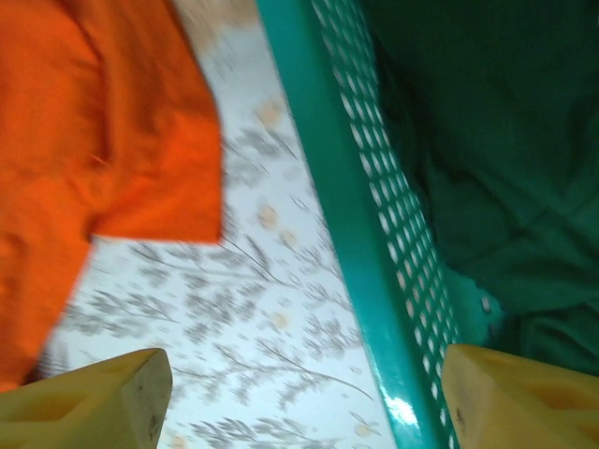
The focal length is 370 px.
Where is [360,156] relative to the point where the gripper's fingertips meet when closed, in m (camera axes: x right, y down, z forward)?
(0.018, -0.058, 0.026)

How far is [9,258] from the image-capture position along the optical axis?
0.276 m

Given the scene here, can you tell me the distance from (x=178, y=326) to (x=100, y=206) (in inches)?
3.86

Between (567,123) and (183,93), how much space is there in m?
0.201

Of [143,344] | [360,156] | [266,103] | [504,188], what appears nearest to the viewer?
[360,156]

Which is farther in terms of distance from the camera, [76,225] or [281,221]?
[76,225]

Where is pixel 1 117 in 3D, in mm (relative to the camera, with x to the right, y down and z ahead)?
(-210, -75, 252)

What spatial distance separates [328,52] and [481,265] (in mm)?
129

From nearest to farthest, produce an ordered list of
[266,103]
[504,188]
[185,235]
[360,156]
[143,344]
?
[360,156] < [504,188] < [266,103] < [185,235] < [143,344]

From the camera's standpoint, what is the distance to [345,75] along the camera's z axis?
12.7 cm

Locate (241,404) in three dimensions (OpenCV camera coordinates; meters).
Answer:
(-0.042, 0.125, 0.253)

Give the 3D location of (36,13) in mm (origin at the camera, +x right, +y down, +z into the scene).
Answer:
(-165, -131, 225)

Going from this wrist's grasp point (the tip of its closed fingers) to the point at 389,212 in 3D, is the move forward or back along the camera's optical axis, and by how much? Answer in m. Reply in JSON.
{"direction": "forward", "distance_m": 0.042}

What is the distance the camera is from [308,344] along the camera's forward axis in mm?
235

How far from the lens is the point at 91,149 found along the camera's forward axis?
0.222m

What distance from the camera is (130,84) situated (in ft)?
0.693

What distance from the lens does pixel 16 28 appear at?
0.754ft

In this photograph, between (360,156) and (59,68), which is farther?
(59,68)

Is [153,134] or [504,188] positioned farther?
[153,134]

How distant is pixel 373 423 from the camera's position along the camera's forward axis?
0.231 metres

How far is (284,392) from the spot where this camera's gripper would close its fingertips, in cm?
16.9

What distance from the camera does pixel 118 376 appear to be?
0.075m

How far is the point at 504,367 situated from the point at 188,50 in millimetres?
230

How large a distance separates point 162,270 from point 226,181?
79 mm

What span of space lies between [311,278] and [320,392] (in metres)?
0.077

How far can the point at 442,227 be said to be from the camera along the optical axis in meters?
0.183

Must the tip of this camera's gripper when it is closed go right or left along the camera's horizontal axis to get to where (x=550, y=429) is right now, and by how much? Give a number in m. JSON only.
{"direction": "right", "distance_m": 0.037}
